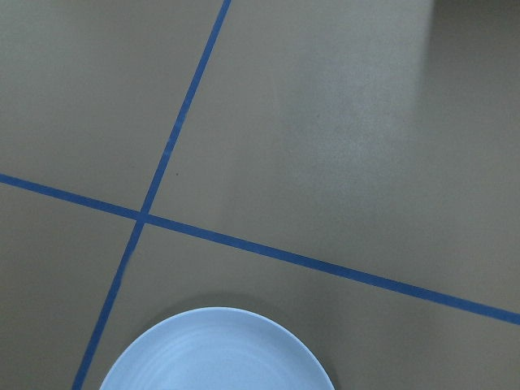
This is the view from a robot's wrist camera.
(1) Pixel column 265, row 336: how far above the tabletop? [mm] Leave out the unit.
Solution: 16
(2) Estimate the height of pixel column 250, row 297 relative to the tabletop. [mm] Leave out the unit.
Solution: 0
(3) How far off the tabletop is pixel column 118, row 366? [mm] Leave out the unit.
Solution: 25
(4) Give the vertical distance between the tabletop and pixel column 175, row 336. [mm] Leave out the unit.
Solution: 16
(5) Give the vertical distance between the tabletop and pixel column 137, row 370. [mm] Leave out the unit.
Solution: 16
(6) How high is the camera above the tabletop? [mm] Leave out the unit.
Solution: 391
